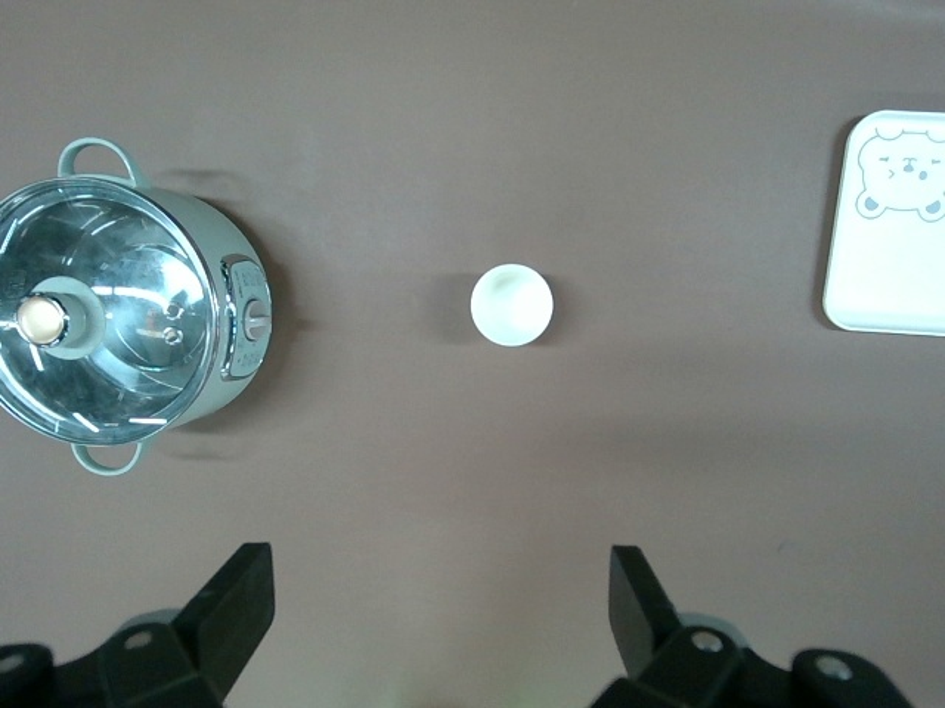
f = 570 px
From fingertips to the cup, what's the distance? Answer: Around 40.1 cm to the cup.
